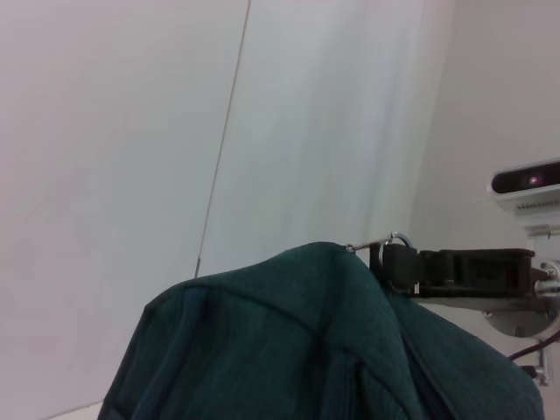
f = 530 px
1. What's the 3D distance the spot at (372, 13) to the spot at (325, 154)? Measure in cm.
30.7cm or so.
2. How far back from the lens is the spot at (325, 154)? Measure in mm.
Maybe 953mm.
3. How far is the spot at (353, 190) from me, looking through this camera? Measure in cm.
Depth: 113.0cm.
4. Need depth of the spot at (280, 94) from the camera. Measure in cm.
75.9cm from the camera.
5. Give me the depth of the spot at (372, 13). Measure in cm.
Approximately 103.4cm.
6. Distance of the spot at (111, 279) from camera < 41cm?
No.
